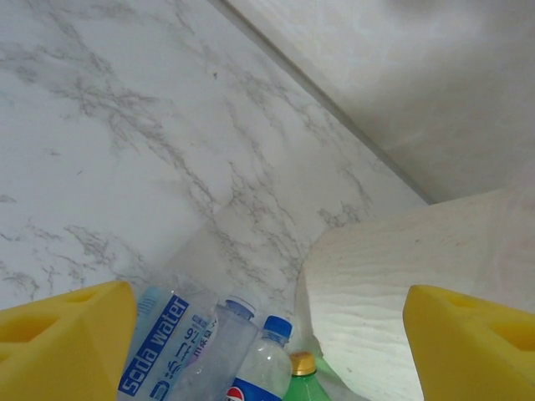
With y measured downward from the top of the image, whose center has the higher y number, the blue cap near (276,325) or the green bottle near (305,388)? The green bottle
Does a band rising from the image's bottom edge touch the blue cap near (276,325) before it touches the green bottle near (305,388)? No
